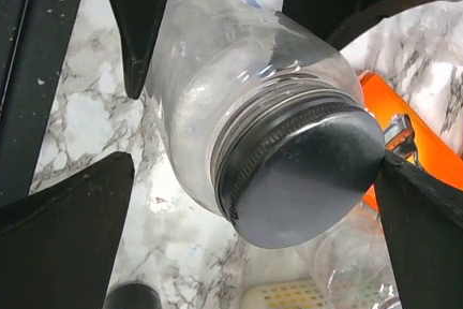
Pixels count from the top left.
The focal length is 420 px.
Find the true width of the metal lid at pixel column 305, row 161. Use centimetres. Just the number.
5.0
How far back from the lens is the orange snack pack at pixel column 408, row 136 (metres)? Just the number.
0.422
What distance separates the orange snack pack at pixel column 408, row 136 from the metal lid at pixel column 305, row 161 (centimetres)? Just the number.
33.1
